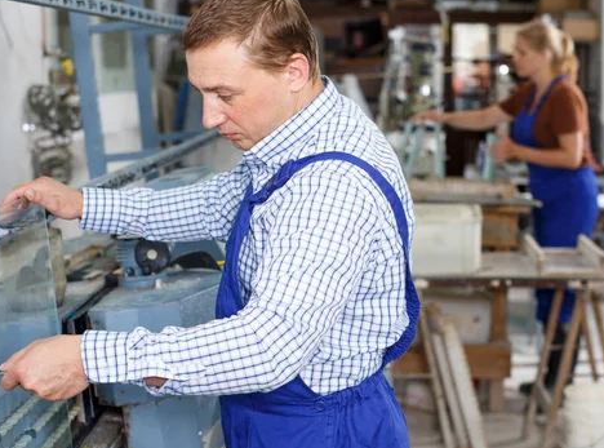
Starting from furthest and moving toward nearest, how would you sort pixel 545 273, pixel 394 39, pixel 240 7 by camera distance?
pixel 394 39, pixel 545 273, pixel 240 7

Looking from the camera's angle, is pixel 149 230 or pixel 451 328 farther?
pixel 451 328

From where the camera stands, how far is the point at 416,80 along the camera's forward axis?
605 cm

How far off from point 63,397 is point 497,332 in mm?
2994

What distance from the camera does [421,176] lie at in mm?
4540

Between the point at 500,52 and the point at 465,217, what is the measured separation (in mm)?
6078

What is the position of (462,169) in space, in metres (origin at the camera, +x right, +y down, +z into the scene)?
(1.50, -0.51, 8.86)

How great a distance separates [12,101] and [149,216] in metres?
1.88

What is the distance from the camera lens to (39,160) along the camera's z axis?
366 centimetres

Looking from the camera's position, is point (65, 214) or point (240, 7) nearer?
point (240, 7)

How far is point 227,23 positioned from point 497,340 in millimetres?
2949

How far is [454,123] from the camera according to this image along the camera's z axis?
15.0 feet

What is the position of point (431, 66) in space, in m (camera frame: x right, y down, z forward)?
(0.85, -1.03, 6.19)

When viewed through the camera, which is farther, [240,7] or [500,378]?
[500,378]

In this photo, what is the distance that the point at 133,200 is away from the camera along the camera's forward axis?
6.05 feet

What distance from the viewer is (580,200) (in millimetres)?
3932

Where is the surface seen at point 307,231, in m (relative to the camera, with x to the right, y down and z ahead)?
(0.01, 0.01, 1.27)

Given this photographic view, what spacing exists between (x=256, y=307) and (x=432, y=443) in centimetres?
267

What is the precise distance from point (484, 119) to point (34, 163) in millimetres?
2141

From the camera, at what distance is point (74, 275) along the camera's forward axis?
210 centimetres

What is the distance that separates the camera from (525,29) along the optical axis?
3.96 meters

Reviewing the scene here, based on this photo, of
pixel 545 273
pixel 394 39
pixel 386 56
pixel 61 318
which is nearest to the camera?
pixel 61 318

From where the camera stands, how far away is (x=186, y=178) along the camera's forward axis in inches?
93.3
